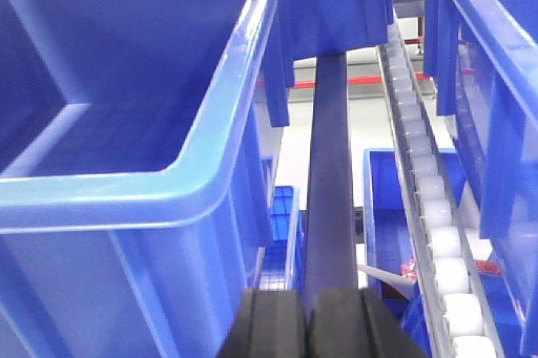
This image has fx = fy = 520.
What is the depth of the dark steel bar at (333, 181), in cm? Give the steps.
Real size: about 3.8 cm
Edge pixels: (308, 181), (352, 181)
Apparent size = 352 - 308 = 44 px
Depth = focal length * real size / apparent size = 520 * 3.8 / 44 = 44.9 cm
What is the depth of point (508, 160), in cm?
32.4
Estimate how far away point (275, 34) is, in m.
0.49
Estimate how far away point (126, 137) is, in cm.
59.5
